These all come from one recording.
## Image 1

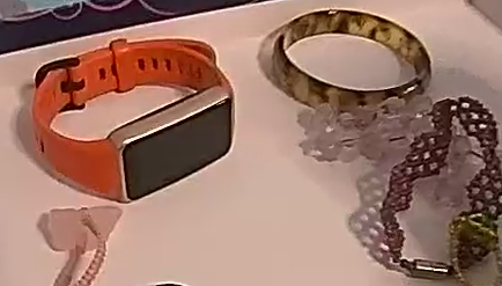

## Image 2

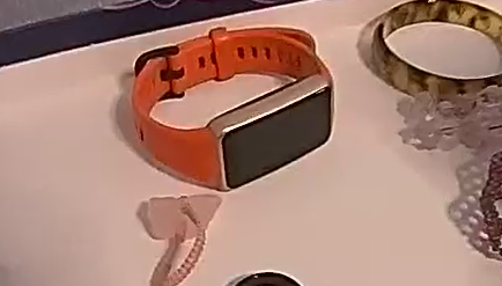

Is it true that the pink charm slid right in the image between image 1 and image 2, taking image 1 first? Yes
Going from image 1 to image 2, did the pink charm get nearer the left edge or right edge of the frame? Right edge
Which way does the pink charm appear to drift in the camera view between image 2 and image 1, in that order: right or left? Left
